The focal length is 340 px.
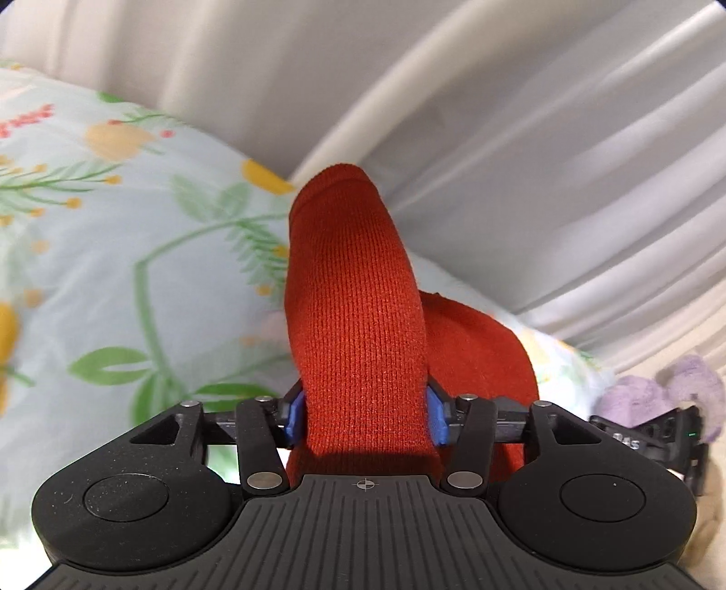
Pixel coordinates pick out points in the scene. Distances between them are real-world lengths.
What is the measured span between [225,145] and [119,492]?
0.351m

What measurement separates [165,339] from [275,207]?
16.8 centimetres

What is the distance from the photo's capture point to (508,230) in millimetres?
457

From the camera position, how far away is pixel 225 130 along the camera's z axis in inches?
12.40

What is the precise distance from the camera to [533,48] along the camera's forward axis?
9.58 inches

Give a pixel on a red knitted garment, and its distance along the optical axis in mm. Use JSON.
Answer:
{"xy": [358, 308], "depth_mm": 126}

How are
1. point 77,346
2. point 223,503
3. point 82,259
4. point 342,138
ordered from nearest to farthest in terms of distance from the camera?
point 223,503 < point 77,346 < point 82,259 < point 342,138

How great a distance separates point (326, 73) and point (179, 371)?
291 mm

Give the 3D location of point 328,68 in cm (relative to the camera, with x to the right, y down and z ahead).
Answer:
(-3.7, -22.5, 27.3)

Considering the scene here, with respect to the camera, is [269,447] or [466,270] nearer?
[269,447]

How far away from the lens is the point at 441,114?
324mm

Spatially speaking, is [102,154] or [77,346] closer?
[77,346]

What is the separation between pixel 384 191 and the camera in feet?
1.355

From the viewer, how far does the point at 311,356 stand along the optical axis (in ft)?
0.406

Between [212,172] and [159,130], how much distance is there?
8.2 centimetres

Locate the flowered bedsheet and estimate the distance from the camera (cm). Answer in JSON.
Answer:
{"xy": [136, 253], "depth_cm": 20.8}

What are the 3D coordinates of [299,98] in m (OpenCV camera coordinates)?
(-0.069, -0.206, 0.298)

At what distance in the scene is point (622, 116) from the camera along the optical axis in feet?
0.908

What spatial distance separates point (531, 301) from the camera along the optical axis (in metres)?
0.587
